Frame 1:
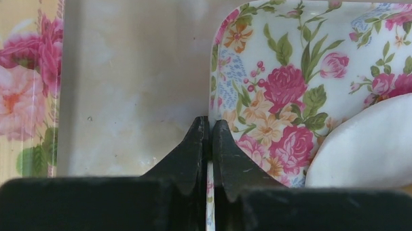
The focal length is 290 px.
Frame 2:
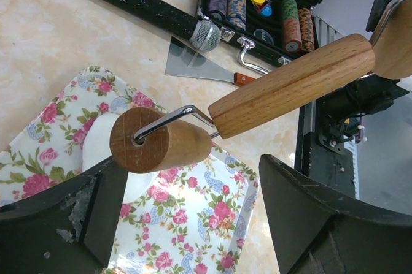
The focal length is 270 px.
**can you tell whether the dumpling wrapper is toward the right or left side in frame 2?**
left

